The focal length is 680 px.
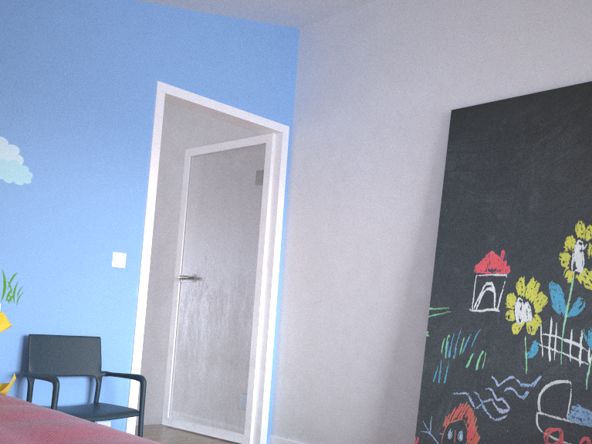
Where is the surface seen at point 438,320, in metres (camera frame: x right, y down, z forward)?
(0.72, 0.50, 3.43)

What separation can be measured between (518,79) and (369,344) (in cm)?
164

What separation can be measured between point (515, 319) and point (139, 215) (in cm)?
207

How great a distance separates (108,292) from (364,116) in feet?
6.03

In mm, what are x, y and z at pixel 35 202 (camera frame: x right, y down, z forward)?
(-1293, -94, 3416)

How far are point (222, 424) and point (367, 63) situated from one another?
2530 mm

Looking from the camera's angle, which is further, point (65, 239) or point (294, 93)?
point (294, 93)

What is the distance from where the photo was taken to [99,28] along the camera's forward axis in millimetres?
3730

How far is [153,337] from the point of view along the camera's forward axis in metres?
5.53

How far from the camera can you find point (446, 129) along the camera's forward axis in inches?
148

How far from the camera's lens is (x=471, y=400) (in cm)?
318

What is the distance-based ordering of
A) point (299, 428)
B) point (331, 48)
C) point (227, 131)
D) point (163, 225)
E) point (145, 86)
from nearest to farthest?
point (145, 86) → point (299, 428) → point (331, 48) → point (227, 131) → point (163, 225)

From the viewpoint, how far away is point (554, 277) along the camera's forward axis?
305cm

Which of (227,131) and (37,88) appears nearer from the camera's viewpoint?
(37,88)

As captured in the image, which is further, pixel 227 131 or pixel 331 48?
pixel 227 131

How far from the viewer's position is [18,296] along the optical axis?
10.9ft

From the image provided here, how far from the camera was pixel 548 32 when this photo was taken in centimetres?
342

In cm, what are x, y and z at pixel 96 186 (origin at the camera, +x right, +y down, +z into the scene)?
(-105, -19, 365)

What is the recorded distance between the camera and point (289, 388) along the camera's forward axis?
4.31 metres

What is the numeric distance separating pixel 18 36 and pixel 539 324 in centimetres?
283

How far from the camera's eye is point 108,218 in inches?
145

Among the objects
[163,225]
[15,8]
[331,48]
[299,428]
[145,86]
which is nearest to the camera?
[15,8]

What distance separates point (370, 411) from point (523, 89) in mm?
1920
